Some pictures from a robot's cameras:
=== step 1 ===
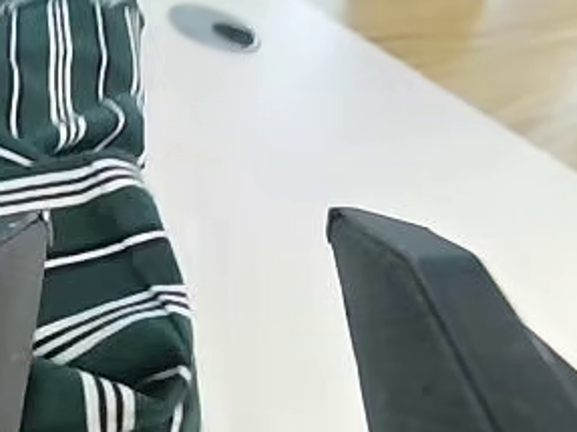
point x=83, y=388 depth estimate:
5.0 inches
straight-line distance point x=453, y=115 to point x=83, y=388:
13.5 inches
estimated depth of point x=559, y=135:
19.0 inches
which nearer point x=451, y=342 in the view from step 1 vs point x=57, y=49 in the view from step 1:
Point x=451, y=342 in the view from step 1
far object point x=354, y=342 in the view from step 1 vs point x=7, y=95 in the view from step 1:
Point x=7, y=95 in the view from step 1
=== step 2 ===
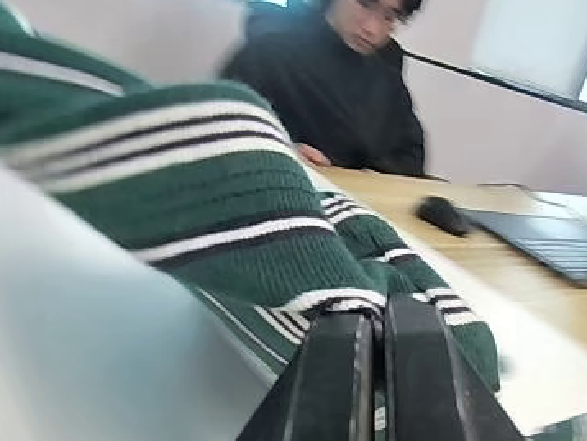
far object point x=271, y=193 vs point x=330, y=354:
Point x=271, y=193
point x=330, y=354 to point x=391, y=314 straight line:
0.6 inches
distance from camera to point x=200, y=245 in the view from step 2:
4.8 inches
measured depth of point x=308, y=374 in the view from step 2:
2.6 inches
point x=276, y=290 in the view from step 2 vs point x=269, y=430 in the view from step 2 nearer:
Point x=269, y=430 in the view from step 2
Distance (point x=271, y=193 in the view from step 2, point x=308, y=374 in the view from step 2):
2.4 inches
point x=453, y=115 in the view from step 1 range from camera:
16.5 inches
